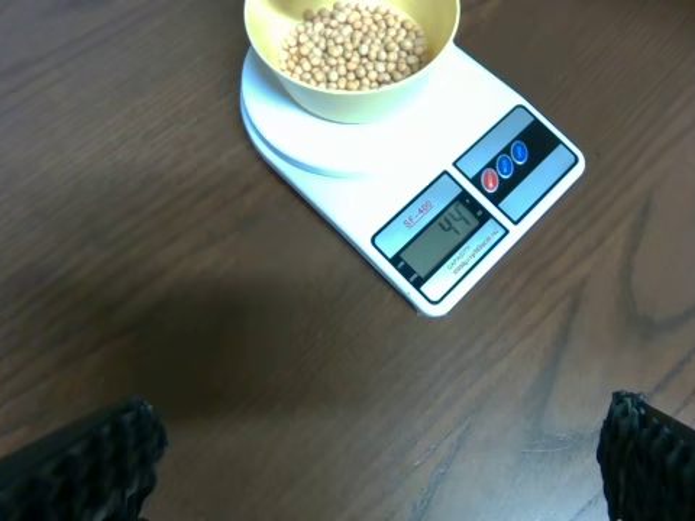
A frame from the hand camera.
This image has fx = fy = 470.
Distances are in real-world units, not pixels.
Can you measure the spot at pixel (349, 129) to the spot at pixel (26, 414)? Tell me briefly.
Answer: 24.4 cm
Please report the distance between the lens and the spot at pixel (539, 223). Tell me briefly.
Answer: The depth is 29.6 cm.
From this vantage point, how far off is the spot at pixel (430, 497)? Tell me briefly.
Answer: Somewhere near 24.6 cm.
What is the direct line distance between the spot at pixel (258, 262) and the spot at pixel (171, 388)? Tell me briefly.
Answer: My estimate is 8.7 cm.
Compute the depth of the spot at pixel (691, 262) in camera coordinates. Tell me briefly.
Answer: About 28.2 cm.
